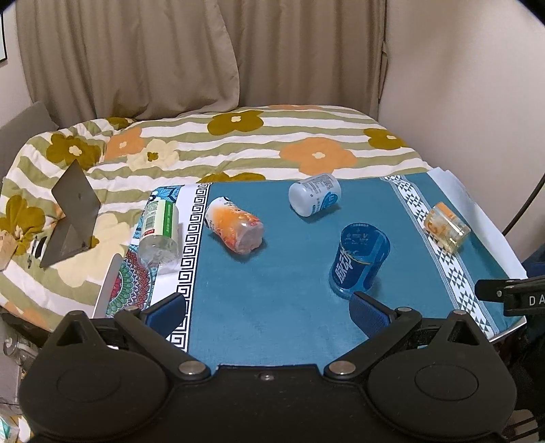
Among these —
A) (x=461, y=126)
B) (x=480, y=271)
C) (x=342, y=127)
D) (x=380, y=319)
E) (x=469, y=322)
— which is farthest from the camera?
(x=342, y=127)

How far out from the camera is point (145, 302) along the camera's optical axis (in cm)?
32.5

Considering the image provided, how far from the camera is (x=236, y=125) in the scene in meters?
1.07

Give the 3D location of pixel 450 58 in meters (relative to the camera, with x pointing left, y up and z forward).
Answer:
(-0.779, 0.760, 0.663)

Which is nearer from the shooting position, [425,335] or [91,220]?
[425,335]

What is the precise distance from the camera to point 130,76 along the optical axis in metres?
1.10

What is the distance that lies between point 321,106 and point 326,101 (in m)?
0.16

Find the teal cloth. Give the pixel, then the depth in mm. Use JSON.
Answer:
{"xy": [273, 290], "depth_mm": 341}

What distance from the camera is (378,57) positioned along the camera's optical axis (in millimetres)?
1107

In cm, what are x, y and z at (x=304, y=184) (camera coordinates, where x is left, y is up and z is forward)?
(-5.7, 8.5, 40.3)

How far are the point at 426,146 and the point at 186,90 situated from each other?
1.31 metres

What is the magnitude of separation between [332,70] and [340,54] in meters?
0.12

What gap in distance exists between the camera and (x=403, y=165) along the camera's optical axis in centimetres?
83.2

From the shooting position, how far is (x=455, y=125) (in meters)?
0.79

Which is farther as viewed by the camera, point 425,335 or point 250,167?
point 250,167

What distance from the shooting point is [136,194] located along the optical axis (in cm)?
79.5

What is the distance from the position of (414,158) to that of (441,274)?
0.69 meters

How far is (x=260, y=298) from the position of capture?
33.3 centimetres

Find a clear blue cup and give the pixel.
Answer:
(359, 261)

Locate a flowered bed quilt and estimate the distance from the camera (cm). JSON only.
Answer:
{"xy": [238, 143], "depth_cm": 98.2}

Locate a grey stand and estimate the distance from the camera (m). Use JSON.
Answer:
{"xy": [72, 215], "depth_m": 0.554}
